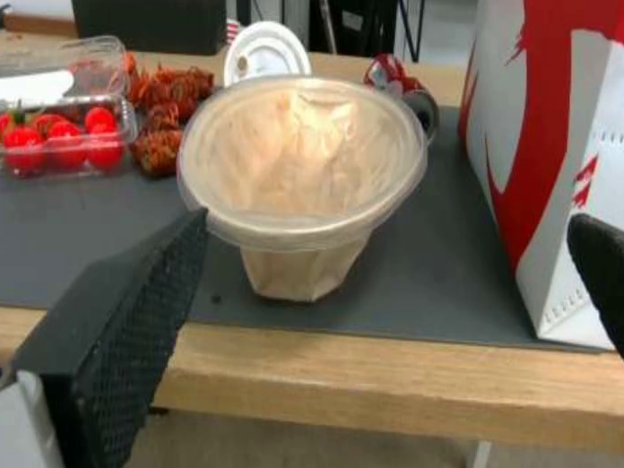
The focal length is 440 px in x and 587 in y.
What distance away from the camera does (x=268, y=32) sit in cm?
44.0

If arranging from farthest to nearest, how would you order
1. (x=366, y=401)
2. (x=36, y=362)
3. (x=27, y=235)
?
(x=27, y=235) → (x=366, y=401) → (x=36, y=362)

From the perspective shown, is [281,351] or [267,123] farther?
[267,123]

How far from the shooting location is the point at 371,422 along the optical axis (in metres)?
0.229

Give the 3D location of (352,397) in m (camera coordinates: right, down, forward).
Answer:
(0.021, 0.063, 0.225)

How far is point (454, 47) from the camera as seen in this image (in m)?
2.658

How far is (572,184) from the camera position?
0.666ft

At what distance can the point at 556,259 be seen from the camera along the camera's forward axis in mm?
217

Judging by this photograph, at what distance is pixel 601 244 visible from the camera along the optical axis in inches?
3.92

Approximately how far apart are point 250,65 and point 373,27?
6.121 ft

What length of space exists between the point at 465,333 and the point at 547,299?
0.156 feet

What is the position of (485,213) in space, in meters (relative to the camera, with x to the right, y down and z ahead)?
(0.148, -0.013, 0.359)

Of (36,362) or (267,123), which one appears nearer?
(36,362)

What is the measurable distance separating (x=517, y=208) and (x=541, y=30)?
3.23 inches

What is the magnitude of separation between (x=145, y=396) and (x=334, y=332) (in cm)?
16.4

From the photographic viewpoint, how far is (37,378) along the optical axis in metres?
0.075

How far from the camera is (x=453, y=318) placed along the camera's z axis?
0.262 meters

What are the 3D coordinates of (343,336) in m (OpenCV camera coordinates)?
(0.019, 0.044, 0.251)

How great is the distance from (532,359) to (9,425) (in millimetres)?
239

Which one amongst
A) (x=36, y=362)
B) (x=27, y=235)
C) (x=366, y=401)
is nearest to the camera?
(x=36, y=362)

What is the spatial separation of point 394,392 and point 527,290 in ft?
0.321

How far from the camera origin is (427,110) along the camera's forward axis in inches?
17.18

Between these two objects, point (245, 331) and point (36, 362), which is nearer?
point (36, 362)
